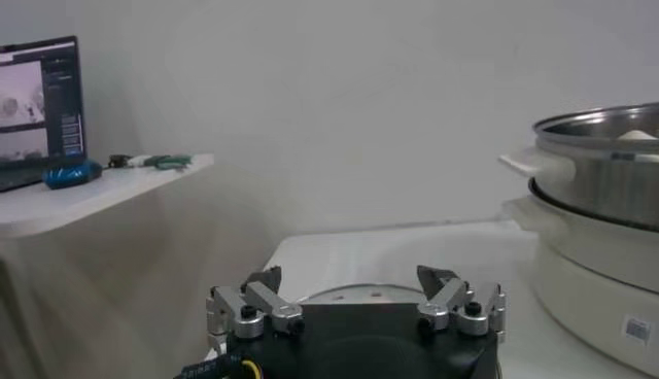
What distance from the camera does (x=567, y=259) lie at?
0.34 m

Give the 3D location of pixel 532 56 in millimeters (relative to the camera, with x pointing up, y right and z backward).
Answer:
(243, 357, -598)

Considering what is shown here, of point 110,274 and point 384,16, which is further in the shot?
point 110,274

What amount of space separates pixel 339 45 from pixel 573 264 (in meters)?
0.51

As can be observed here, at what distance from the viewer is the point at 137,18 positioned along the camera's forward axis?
2.200 feet

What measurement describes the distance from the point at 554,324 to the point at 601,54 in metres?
0.49

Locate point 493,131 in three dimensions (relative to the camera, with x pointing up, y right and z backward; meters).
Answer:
(0.117, 0.307, -0.643)

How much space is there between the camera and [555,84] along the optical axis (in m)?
0.61

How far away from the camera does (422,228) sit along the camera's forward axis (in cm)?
69.6

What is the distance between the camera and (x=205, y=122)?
712 millimetres

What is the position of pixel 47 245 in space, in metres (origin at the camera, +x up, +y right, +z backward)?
(-0.134, -0.725, -0.851)

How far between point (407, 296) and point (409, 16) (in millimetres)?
480

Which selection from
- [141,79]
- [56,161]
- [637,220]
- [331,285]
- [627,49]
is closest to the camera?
[637,220]

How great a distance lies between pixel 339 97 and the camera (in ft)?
2.17

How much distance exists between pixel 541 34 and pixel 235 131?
1.973ft

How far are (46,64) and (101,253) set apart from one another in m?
0.44

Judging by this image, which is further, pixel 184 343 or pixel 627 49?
pixel 184 343

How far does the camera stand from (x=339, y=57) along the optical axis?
64.2 cm

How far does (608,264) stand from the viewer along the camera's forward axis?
0.30m

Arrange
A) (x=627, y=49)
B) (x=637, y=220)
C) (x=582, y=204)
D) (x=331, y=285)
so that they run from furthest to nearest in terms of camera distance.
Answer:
(x=627, y=49) → (x=331, y=285) → (x=582, y=204) → (x=637, y=220)

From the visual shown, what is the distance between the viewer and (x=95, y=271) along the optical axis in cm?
85.4

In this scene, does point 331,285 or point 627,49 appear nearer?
point 331,285

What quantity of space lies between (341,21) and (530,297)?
1.792ft
